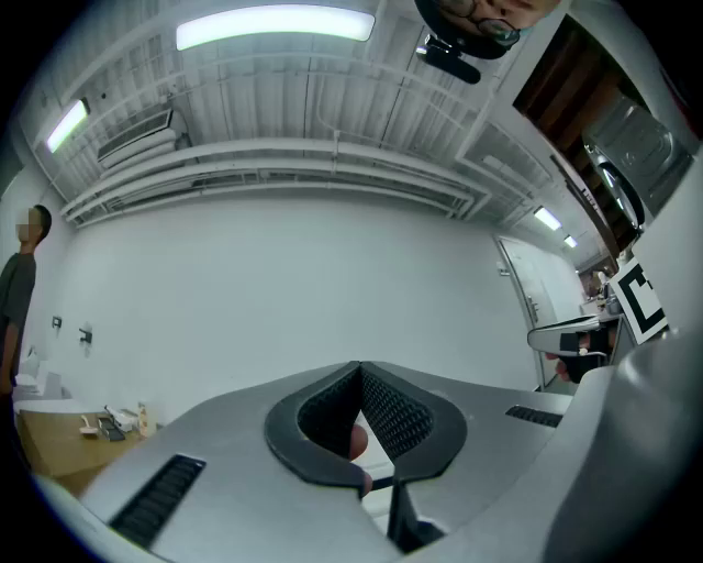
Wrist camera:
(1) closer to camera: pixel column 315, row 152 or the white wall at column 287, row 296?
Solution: That's the white wall at column 287, row 296.
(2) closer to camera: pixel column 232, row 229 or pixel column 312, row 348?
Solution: That's pixel column 312, row 348.
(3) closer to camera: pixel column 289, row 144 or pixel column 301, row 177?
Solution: That's pixel column 289, row 144.
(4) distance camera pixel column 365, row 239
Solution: The camera is 134 centimeters from pixel column 365, row 239.
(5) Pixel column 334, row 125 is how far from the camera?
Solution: About 113 centimeters from the camera.
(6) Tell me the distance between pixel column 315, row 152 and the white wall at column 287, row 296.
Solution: It comes to 132 centimeters.
